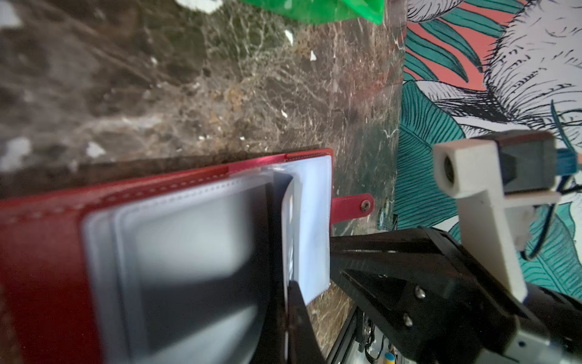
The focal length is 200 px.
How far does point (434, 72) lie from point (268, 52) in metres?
0.611

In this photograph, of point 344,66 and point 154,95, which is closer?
point 154,95

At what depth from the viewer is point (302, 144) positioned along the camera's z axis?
0.444ft

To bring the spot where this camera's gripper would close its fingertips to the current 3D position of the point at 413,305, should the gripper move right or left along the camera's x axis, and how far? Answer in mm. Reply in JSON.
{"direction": "right", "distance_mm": 86}

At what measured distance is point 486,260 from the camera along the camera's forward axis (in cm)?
12.8

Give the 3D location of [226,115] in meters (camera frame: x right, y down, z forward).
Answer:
(-0.024, -0.023, 0.084)

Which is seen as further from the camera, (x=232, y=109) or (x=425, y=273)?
(x=425, y=273)

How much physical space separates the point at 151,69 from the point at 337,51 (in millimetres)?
152

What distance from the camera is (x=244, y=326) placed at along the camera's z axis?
0.275 feet

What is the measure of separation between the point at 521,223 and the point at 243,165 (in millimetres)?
168

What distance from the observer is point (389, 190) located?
18.03 inches

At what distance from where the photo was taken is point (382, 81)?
31.5cm

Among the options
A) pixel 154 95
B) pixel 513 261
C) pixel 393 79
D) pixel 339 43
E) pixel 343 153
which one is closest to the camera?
pixel 154 95

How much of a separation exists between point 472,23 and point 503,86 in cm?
15.5

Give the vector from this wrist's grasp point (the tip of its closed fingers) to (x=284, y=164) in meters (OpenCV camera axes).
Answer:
(0.000, -0.056, 0.014)

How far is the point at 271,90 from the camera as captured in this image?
0.105m

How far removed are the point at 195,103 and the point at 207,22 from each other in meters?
0.028

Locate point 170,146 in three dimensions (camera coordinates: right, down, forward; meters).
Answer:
(-0.037, -0.009, 0.067)

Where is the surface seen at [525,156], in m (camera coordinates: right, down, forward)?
(0.127, -0.009, 0.108)

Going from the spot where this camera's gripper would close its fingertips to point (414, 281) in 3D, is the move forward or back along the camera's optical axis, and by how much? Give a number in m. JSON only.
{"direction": "forward", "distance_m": 0.035}

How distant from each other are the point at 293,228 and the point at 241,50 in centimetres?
8.6

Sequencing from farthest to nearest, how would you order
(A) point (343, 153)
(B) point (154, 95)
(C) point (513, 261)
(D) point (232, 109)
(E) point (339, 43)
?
(A) point (343, 153) → (E) point (339, 43) → (C) point (513, 261) → (D) point (232, 109) → (B) point (154, 95)

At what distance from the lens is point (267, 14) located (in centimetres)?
9.9

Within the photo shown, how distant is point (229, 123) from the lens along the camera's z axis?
0.281ft

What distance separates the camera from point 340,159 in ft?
0.636

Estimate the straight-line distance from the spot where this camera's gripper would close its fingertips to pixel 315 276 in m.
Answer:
0.053
